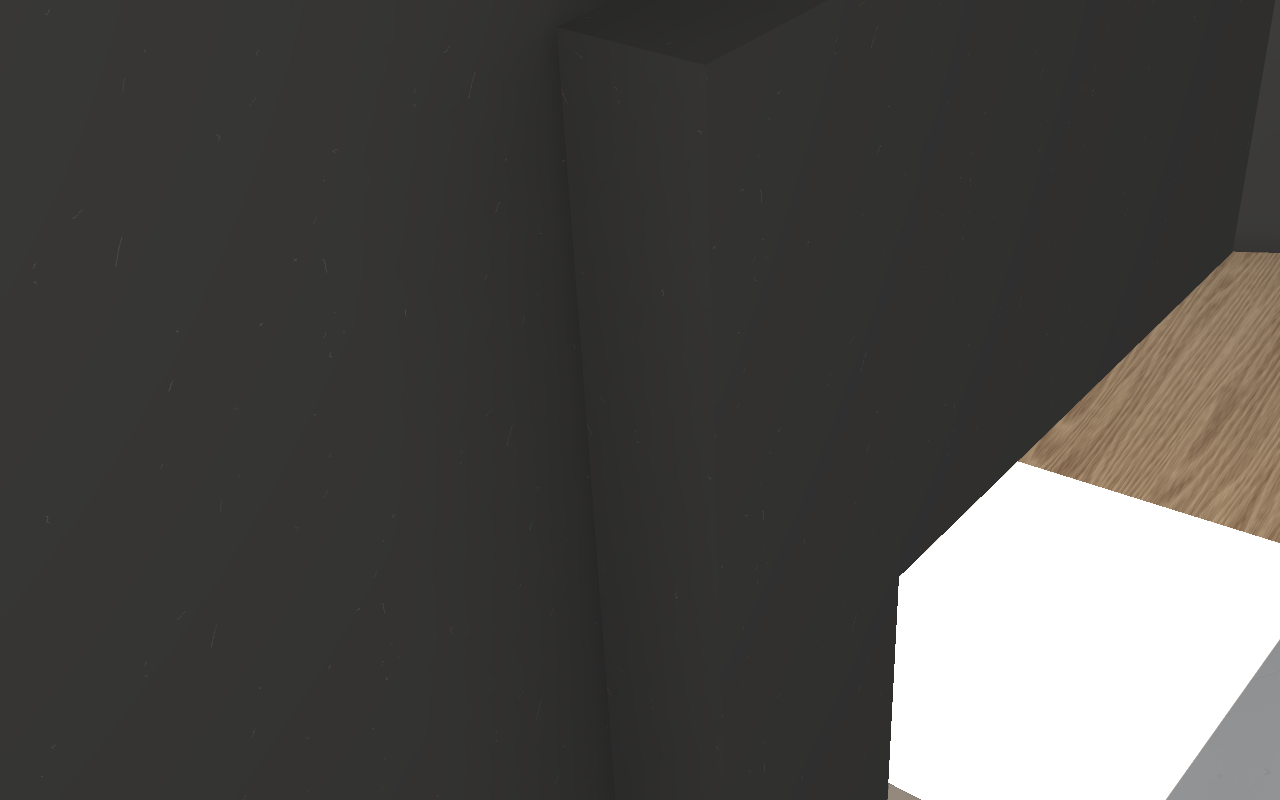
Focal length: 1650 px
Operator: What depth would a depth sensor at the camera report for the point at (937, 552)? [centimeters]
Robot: ~57 cm.
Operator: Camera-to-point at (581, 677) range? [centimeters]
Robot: ~28 cm.
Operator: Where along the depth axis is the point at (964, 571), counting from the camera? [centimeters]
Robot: ~56 cm.
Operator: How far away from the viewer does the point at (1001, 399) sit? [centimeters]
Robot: ~39 cm.
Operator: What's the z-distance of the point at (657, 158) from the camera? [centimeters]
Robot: ~22 cm.
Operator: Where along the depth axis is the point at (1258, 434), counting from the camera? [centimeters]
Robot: ~200 cm.
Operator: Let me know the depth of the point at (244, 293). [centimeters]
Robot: ~19 cm.
